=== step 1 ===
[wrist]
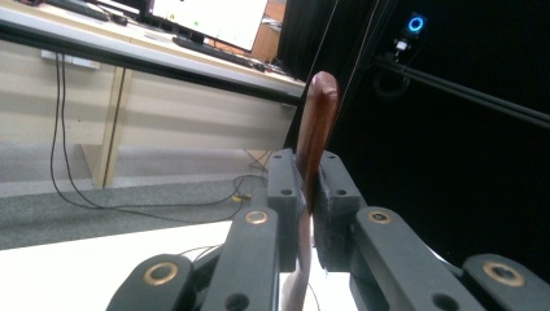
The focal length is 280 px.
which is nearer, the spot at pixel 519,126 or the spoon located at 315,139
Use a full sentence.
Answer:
In the depth comparison of the spot at pixel 519,126 and the spoon located at 315,139, the closer one is the spoon located at 315,139.
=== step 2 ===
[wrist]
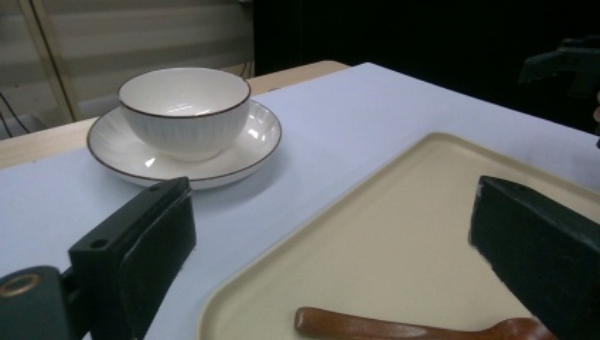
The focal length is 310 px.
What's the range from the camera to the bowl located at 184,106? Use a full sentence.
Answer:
Relative to the camera, the bowl located at 184,106 sits at a depth of 325 mm.
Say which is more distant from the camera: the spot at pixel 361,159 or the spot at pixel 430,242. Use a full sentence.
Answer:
Looking at the spot at pixel 361,159 and the spot at pixel 430,242, the one further back is the spot at pixel 361,159.
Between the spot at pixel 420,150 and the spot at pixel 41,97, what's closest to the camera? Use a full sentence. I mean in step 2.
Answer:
Between the spot at pixel 41,97 and the spot at pixel 420,150, the nearer to the camera turns out to be the spot at pixel 420,150.
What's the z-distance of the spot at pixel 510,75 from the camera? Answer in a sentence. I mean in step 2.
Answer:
The camera's distance to the spot at pixel 510,75 comes out to 1079 mm.
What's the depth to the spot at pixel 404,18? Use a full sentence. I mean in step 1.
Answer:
Along the camera's viewing axis, the spot at pixel 404,18 is 1342 mm out.
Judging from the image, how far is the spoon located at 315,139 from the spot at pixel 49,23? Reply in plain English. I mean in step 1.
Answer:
Straight-line distance, the spoon located at 315,139 to the spot at pixel 49,23: 1147 mm.
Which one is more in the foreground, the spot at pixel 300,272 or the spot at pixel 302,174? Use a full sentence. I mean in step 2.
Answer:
Between the spot at pixel 300,272 and the spot at pixel 302,174, the lens is nearest to the spot at pixel 300,272.
